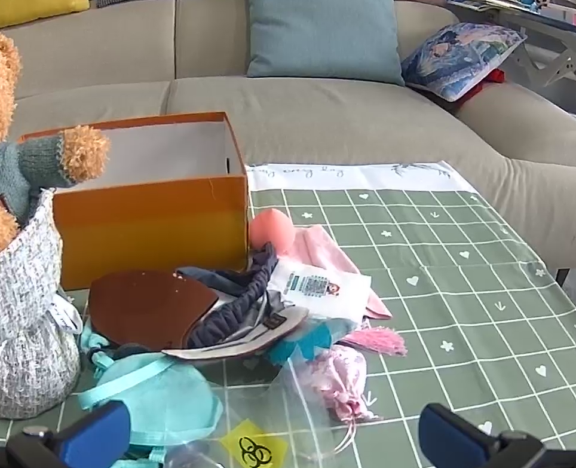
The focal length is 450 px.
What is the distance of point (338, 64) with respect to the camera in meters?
1.165

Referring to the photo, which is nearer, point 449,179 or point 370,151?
point 449,179

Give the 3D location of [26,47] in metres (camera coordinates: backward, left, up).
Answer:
(-1.126, 0.787, 0.608)

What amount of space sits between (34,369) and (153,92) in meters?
0.912

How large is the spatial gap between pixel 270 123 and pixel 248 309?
20.88 inches

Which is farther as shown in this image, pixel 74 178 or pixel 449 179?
pixel 449 179

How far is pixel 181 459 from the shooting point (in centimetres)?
27.1

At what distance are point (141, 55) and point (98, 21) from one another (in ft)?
0.615

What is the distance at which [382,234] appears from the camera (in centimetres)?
55.2

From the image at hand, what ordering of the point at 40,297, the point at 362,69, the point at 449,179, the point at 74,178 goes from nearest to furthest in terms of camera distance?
the point at 40,297 < the point at 74,178 < the point at 449,179 < the point at 362,69

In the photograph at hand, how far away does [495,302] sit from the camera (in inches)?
17.82

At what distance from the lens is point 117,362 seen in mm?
319

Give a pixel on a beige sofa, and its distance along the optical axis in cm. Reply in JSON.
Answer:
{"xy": [342, 125], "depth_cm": 85.9}

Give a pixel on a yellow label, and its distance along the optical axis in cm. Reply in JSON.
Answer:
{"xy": [259, 453], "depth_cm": 29.3}

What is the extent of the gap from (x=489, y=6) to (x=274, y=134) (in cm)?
95.5

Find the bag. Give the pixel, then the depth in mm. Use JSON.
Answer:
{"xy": [1, 328], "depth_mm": 241}

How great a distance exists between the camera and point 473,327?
41.8 centimetres

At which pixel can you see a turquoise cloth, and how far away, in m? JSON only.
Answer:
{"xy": [156, 404], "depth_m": 0.287}

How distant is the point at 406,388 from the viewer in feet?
1.159

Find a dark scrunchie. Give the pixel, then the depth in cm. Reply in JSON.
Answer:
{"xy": [241, 298], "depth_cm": 39.1}

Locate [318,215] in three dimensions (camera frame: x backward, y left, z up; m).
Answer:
(-0.583, -0.040, 0.024)

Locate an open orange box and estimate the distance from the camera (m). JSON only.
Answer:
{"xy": [150, 207], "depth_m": 0.404}

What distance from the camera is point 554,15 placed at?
0.992 metres
